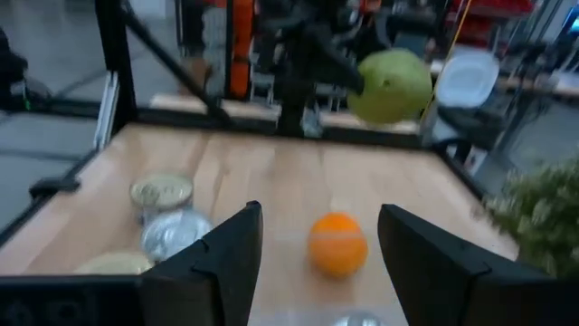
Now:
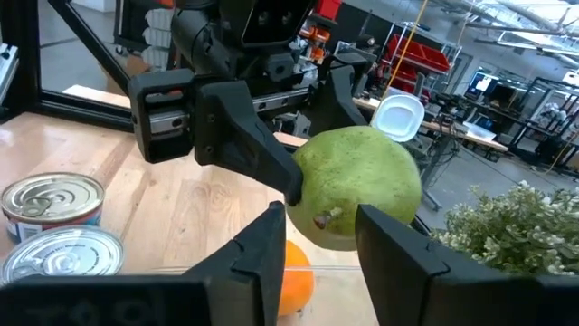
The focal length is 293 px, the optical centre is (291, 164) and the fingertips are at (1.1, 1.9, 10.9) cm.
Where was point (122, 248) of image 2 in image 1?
[212, 224]
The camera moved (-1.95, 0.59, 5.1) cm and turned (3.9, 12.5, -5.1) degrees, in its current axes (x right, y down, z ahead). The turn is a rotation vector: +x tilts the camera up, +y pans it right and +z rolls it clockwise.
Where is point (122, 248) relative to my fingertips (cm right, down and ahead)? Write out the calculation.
Same point in image 1: (212, 224)
Lens distortion: small
With the camera's turn undone = (212, 224) rotated by (-3.9, -12.5, 5.1) degrees = (129, 241)
Disparity in x = 129 − 122 = 7 px, too small to triangulate
Depth ≈ 28.1 cm
Right of the camera = (x − centre x) × depth / focal length = (122 − 291) × 28.1 / 293 = -16.2 cm
Down from the camera = (y − centre y) × depth / focal length = (248 − 164) × 28.1 / 293 = 8.1 cm
From the fingertips = (right, down, depth) − fingertips = (-16.2, 8.1, 28.1) − (1.1, 1.9, 10.9) = (-17.3, 6.2, 17.2) cm
Between the fingers? no
